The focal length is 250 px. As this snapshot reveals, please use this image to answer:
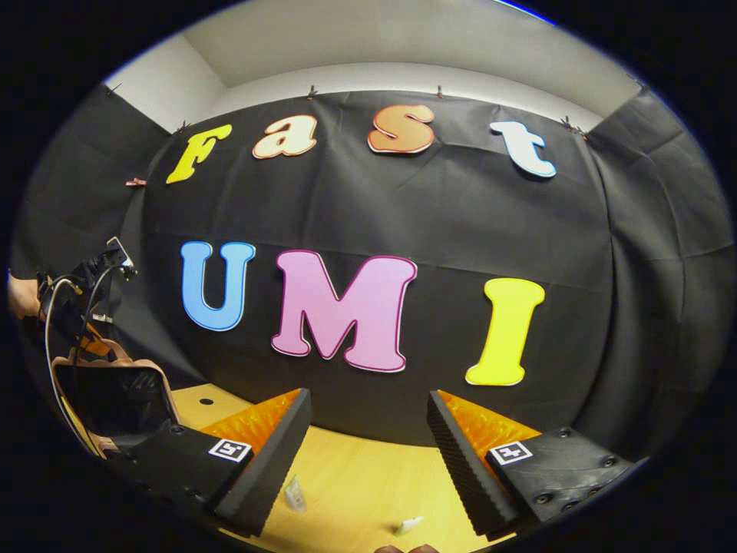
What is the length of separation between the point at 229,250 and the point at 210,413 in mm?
619

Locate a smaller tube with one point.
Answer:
[408,524]

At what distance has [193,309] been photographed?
2.161 ft

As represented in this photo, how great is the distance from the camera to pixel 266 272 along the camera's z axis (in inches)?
24.65

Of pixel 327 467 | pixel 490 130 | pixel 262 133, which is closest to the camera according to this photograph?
pixel 327 467

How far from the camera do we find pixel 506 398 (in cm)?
48.6

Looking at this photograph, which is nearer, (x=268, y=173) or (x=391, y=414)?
(x=391, y=414)

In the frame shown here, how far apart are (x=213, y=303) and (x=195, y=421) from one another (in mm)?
448

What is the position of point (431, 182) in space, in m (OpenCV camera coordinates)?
(0.164, -0.279, 0.583)

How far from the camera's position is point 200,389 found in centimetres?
70.3

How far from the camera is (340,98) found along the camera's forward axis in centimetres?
69.2

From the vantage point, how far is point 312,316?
589mm

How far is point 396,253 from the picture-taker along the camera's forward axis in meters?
0.573

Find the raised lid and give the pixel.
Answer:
(111, 395)

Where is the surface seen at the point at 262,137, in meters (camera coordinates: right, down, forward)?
(-0.384, -0.576, 0.701)

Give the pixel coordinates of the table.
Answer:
(354,476)

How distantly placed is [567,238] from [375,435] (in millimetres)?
822

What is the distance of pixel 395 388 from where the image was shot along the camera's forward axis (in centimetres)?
54.5

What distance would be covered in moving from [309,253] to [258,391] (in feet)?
1.680

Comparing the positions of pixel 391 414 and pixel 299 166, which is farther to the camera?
pixel 299 166
